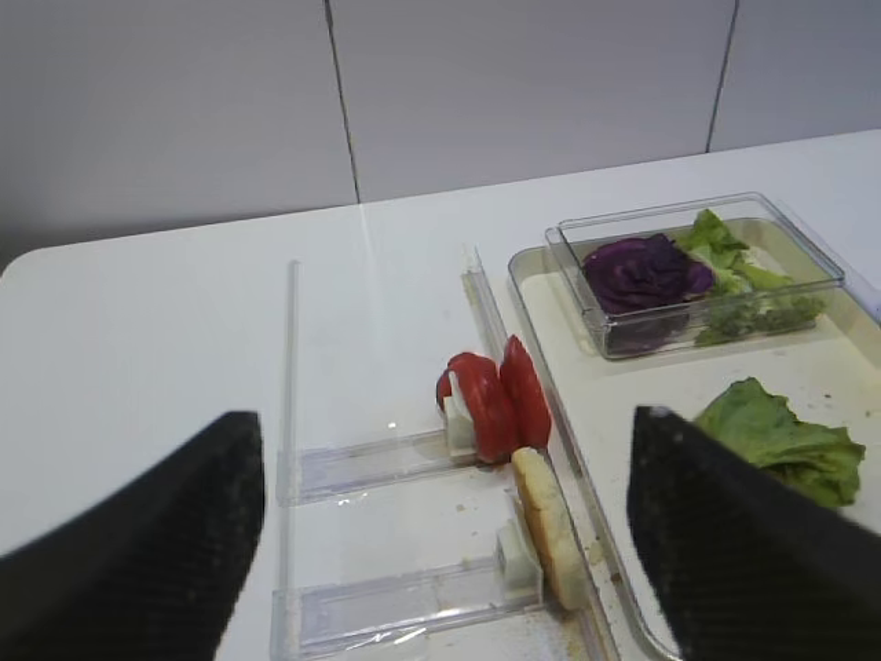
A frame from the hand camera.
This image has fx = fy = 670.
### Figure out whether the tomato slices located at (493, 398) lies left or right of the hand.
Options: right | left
right

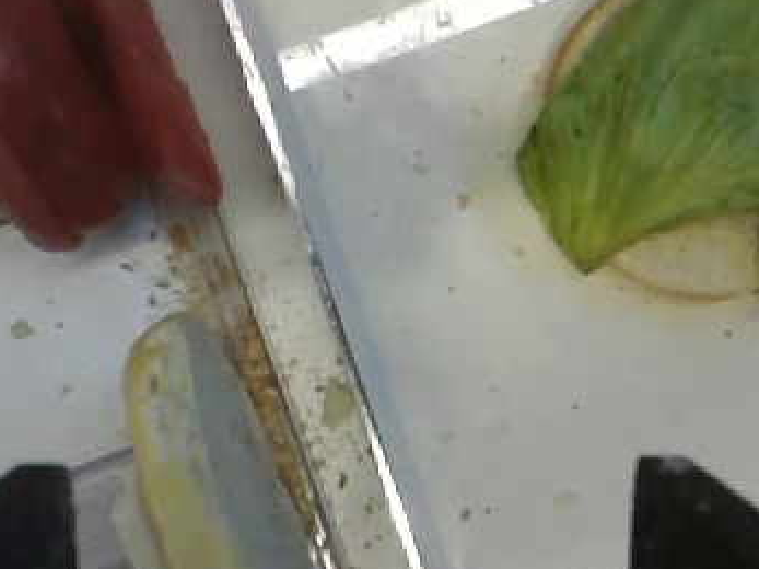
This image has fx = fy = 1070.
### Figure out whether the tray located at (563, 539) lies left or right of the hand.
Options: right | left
right

